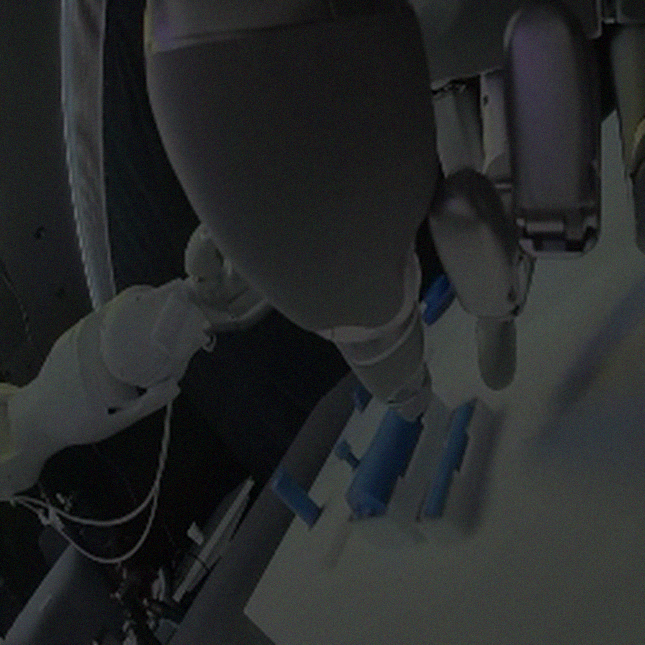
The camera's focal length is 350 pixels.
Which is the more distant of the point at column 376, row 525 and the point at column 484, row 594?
I'd go with the point at column 376, row 525.
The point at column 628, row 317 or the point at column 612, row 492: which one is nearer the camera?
Should be the point at column 612, row 492.
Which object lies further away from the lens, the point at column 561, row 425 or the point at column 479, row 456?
The point at column 479, row 456 is more distant.
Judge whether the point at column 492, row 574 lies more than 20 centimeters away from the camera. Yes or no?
no
